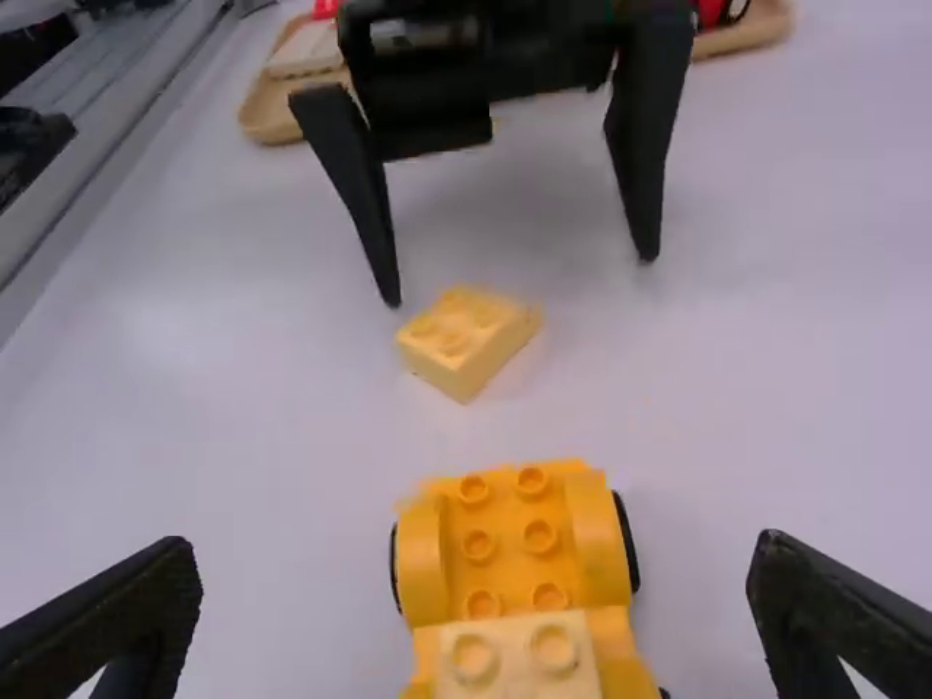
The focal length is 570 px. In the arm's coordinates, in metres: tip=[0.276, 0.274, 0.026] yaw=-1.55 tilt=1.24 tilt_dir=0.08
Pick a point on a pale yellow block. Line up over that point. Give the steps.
Pale yellow block: pixel (535, 656)
Where the gripper would land: (496, 627)
Gap right in the image ≈ 0.007 m
Gap up in the image ≈ -0.006 m
Image right, in the arm's axes = (cos(yaw), sin(yaw)) = (cos(-1.55), sin(-1.55)) = (0.021, -1.000)
Image up, in the arm's axes = (-sin(yaw), cos(yaw)) = (1.000, 0.021)
Move = gap right · image right + gap up · image up = 0.007 · (0.021, -1.000) + (-0.006) · (1.000, 0.021) = (-0.006, -0.007) m
New position = tip + move = (0.276, 0.274) + (-0.006, -0.007) = (0.270, 0.267) m
Distance to move = √((-0.006)² + (-0.007)²) = 0.009 m
Lined up already (within 0.02 m)? 0.009 < 0.02, so yes
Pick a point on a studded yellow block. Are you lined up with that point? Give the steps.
Studded yellow block: pixel (463, 338)
Where the gripper would land: (496, 627)
Gap right in the image ≈ -0.010 m
Gap up in the image ≈ 0.104 m
Image right, in the arm's axes = (cos(yaw), sin(yaw)) = (cos(-1.55), sin(-1.55)) = (0.021, -1.000)
Image up, in the arm's axes = (-sin(yaw), cos(yaw)) = (1.000, 0.021)
Move = gap right · image right + gap up · image up = -0.010 · (0.021, -1.000) + 0.104 · (1.000, 0.021) = (0.104, 0.012) m
New position = tip + move = (0.276, 0.274) + (0.104, 0.012) = (0.380, 0.286) m
Distance to move = √(0.104² + 0.012²) = 0.105 m
Lined up (within 0.02 m)? 0.105 ≥ 0.02, so no
